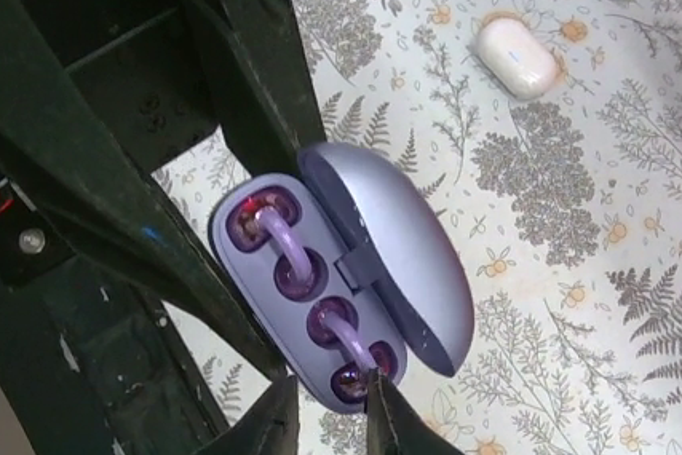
Along the camera's viewing axis, the white oval pebble at (518, 55) is 18 inches out.
The estimate for the length of the white oval pebble at (518, 55) is 3 inches.
